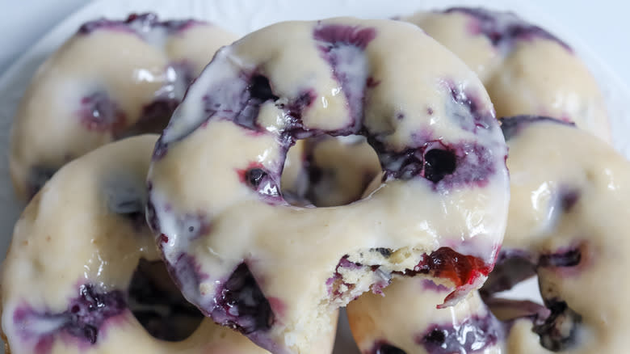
[INFO] true width of the blueberry at (x=242, y=304) (millimetres): 13
[INFO] the glazed donut at (x=105, y=90) distance from the blueberry at (x=242, y=304) (millimetres): 79
[INFO] more distant of the blueberry at (x=242, y=304) / the glazed donut at (x=105, y=90): glazed donut
